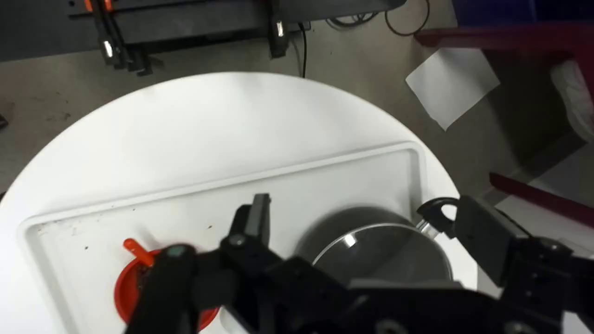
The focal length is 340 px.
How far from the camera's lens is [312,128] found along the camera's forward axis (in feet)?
1.85

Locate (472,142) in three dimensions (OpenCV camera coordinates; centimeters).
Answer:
(74.6, -10.6, 144.4)

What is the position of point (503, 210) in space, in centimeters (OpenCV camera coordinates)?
(83.4, 17.4, 136.9)

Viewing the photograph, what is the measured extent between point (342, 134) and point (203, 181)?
0.24 metres

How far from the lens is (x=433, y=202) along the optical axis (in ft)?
1.69

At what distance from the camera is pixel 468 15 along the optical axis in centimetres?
125.4

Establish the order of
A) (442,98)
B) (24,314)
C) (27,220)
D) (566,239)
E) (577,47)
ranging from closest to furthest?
(27,220) → (24,314) → (577,47) → (566,239) → (442,98)

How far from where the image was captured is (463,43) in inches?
42.51

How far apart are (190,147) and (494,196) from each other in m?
1.38

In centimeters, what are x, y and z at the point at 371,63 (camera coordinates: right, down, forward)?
(28.7, -39.5, 129.9)

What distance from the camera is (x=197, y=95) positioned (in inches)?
20.61

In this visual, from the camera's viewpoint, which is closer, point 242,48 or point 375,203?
point 375,203

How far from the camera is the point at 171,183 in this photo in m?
0.55

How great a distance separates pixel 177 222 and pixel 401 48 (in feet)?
3.61

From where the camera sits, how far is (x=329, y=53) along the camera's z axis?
126.5 cm

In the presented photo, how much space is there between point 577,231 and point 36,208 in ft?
4.76

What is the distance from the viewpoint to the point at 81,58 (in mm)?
1142

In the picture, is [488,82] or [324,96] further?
[488,82]

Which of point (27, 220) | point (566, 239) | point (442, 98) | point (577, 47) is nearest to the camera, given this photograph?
point (27, 220)

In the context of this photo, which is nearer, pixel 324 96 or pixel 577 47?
pixel 324 96

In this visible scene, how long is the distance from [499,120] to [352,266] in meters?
1.21

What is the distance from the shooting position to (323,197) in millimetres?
592

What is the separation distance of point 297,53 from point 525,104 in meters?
1.00
